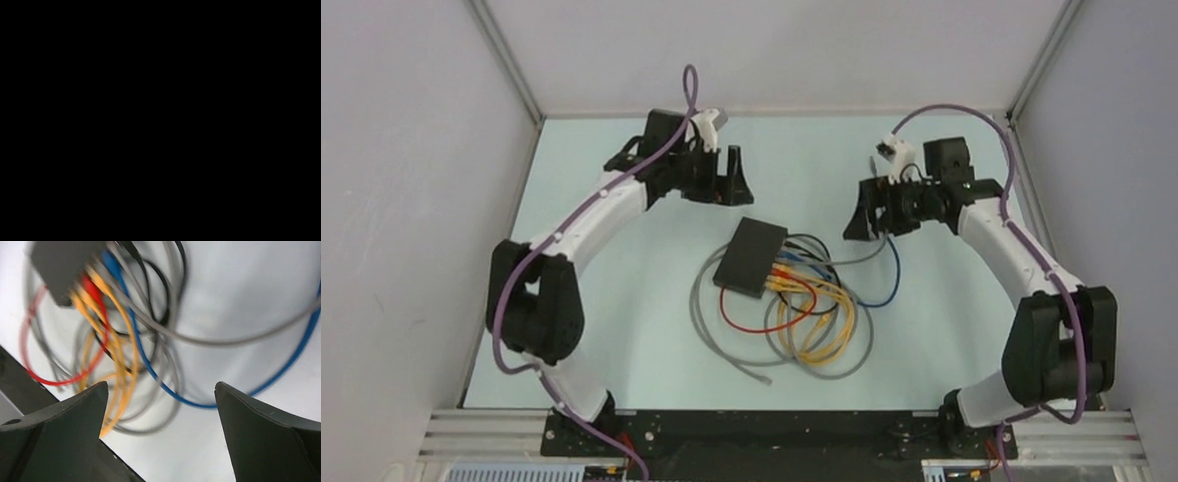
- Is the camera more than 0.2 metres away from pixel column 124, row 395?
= yep
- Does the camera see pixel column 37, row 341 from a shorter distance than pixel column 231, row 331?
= nope
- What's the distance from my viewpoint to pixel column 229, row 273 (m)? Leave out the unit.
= 0.206
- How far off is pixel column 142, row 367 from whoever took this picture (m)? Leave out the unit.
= 0.281
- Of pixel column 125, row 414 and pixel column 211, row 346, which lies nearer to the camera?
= pixel column 211, row 346
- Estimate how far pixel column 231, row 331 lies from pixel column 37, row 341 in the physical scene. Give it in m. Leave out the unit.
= 0.357
